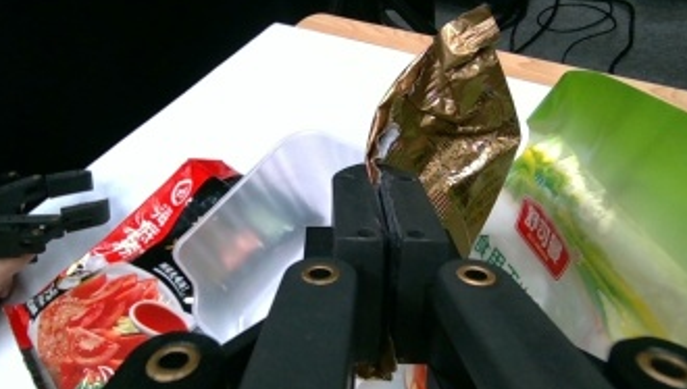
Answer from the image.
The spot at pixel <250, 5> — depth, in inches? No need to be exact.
54 inches
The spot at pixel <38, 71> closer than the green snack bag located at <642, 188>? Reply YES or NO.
NO
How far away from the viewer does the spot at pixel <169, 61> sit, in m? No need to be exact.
1.15 metres
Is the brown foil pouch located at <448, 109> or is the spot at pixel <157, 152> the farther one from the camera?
the spot at pixel <157, 152>
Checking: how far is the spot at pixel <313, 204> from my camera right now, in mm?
355 millimetres
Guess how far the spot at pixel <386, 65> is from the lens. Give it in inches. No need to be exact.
19 inches
